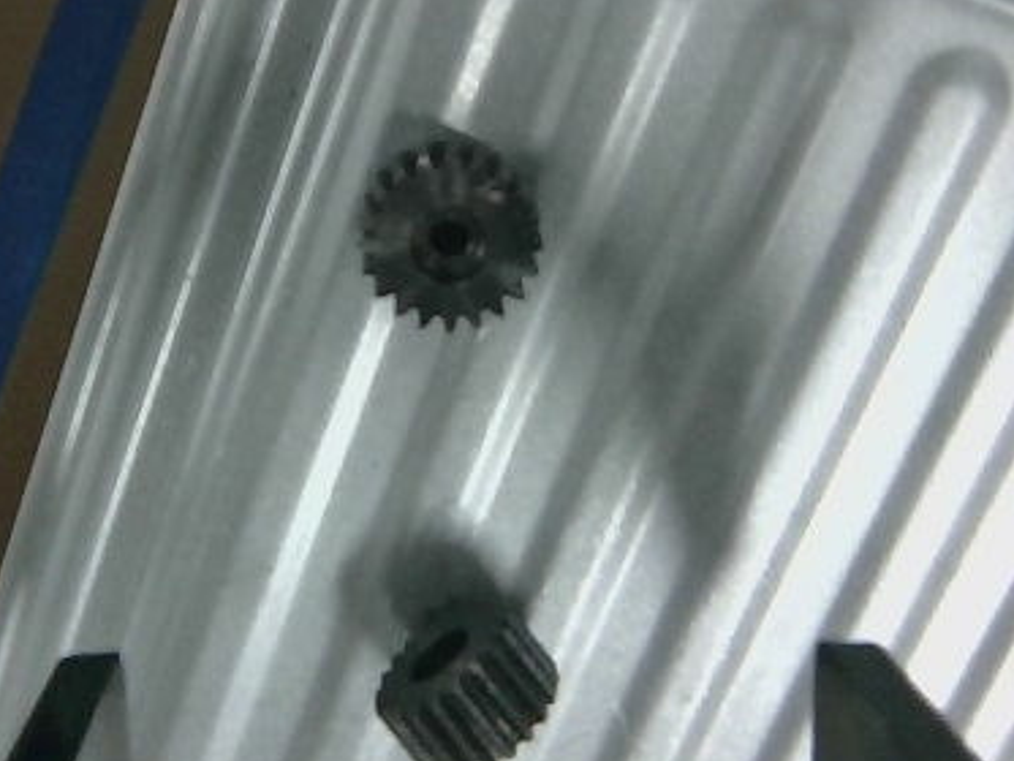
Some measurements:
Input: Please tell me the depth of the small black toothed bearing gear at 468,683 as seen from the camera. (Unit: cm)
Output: 15.5
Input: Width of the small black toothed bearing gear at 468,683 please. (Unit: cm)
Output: 2.1
